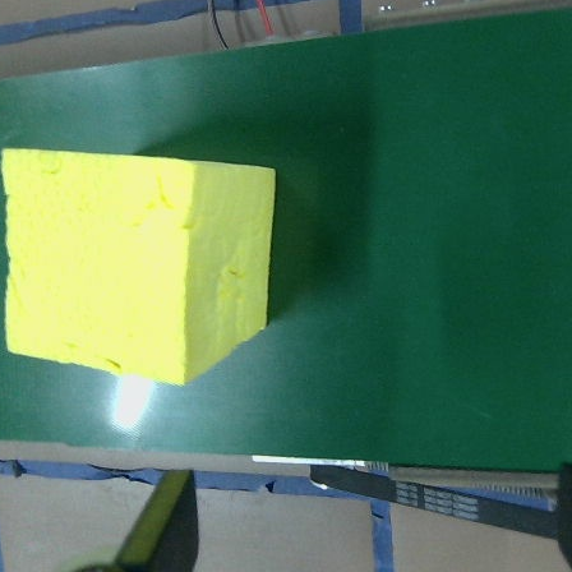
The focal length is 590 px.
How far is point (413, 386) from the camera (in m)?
0.207
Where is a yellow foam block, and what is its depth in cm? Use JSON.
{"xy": [141, 253], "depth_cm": 15.7}
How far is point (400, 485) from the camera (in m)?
0.288
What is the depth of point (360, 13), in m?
0.262
